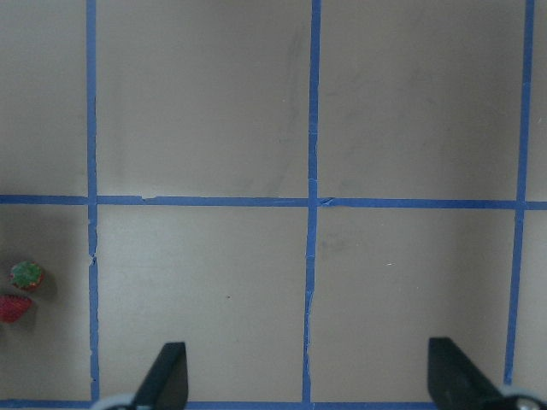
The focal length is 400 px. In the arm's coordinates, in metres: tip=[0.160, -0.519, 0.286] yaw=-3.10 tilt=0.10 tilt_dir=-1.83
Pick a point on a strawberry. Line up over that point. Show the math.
Strawberry: pixel (14, 307)
Where the gripper would land: (281, 254)
Gap right in the image ≈ -0.288 m
Gap up in the image ≈ -0.046 m
Image right, in the arm's axes = (cos(yaw), sin(yaw)) = (cos(-3.10), sin(-3.10)) = (-0.999, -0.042)
Image up, in the arm's axes = (-sin(yaw), cos(yaw)) = (0.042, -0.999)
Move = gap right · image right + gap up · image up = -0.288 · (-0.999, -0.042) + (-0.046) · (0.042, -0.999) = (0.286, 0.058) m
Target = tip + move = (0.160, -0.519) + (0.286, 0.058) = (0.446, -0.461) m
Length of the move = √(0.286² + 0.058²) = 0.292 m
Lined up to begin with (within 0.02 m)? 0.292 ≥ 0.02, so no
